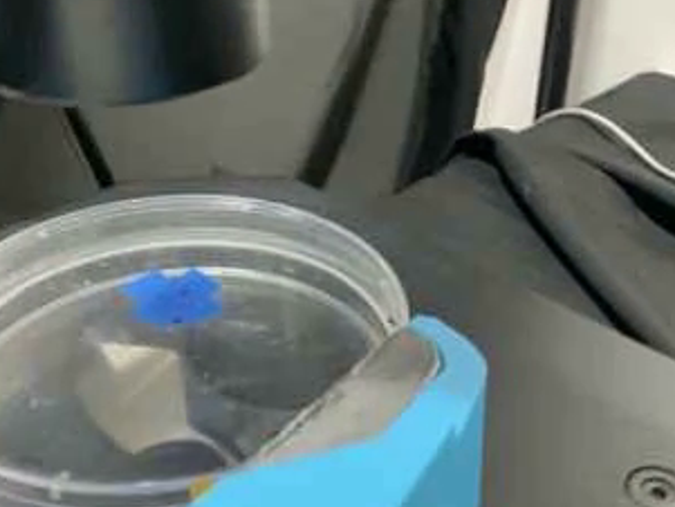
<question>How much farther than the black plate at (595, 476) is the spot at pixel (442, 111) from the camera? Tell me briefly.</question>
<answer>The spot at pixel (442, 111) is farther by 91.1 cm.</answer>
<question>Which one is more distant from the lens: the spot at pixel (348, 77) or the spot at pixel (505, 391)? Tell me briefly.</question>
<answer>The farther one is the spot at pixel (348, 77).</answer>
<question>So is the spot at pixel (572, 413) further from the camera than 10 cm, would you say?</question>
<answer>yes</answer>
<question>Camera distance of the spot at pixel (608, 333)? Tell me briefly.</question>
<answer>Roughly 23.3 cm.</answer>
<question>Roughly how far is the black plate at (595, 476) from the spot at pixel (644, 225) in the actual scene? Tell me briefly.</question>
<answer>~46.1 cm</answer>
<question>Where along the depth axis is the spot at pixel (555, 198), counting from the camera? Tell me briefly.</question>
<answer>That's 64.5 cm.</answer>
<question>how far away is the spot at pixel (644, 225) from the camera in this shot
Tell me briefly.</question>
<answer>Roughly 62.4 cm.</answer>
